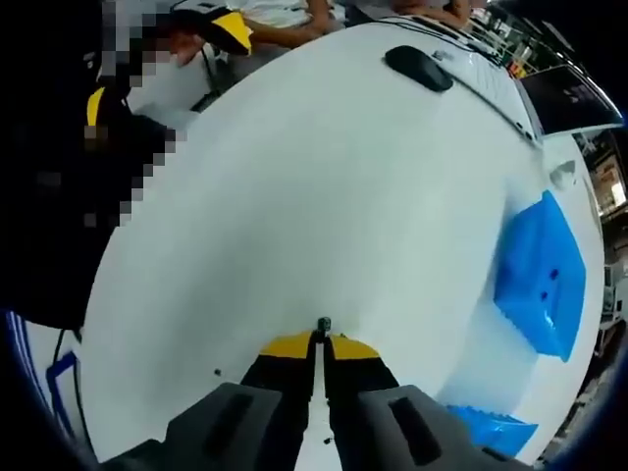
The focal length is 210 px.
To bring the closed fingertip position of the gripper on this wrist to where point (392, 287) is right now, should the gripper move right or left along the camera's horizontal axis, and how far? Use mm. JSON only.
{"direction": "right", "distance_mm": 38}

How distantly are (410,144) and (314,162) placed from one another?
8.9 centimetres

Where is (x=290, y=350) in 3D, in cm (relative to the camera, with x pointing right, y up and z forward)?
(-1.2, -5.0, 8.1)

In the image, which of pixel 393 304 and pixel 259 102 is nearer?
pixel 393 304

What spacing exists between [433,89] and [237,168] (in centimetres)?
25.3

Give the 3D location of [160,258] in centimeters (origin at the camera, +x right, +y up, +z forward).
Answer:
(-12.8, -1.7, 13.1)

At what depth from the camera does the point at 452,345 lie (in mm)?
118

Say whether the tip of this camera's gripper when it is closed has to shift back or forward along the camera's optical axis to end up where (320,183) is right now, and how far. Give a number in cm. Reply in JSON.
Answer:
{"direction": "forward", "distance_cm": 2.0}

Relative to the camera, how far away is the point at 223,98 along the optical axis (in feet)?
0.575

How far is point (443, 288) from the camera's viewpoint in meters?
0.129

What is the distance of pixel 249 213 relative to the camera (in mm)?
141

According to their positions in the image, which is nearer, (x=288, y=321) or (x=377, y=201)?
(x=288, y=321)

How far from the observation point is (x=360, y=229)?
0.139m

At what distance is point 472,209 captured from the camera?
14.6 cm

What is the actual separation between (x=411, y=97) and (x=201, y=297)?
281 millimetres

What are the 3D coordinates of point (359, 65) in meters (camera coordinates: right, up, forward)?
(0.052, 0.220, 0.194)

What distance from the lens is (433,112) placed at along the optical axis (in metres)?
0.175

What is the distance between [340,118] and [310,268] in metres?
0.134

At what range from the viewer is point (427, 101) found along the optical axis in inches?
7.06

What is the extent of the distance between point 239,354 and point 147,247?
0.387 feet

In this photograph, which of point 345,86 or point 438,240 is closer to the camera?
point 438,240

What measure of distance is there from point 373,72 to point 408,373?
0.311 metres

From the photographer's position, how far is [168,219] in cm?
13.9

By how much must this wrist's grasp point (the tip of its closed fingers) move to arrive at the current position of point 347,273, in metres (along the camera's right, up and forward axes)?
(0.007, 0.032, 0.004)

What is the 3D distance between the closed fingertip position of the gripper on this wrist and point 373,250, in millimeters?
53
